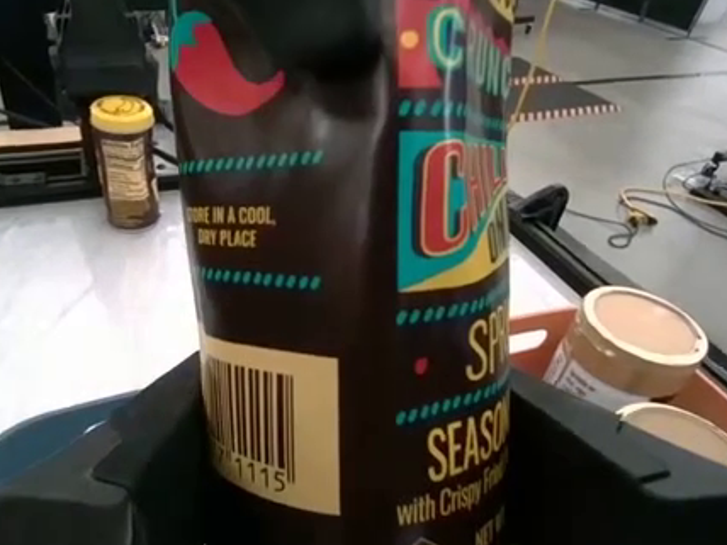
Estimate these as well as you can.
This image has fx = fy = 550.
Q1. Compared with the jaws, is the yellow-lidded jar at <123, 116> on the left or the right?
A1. left

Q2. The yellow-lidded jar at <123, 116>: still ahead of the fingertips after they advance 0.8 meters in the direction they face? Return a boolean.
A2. false

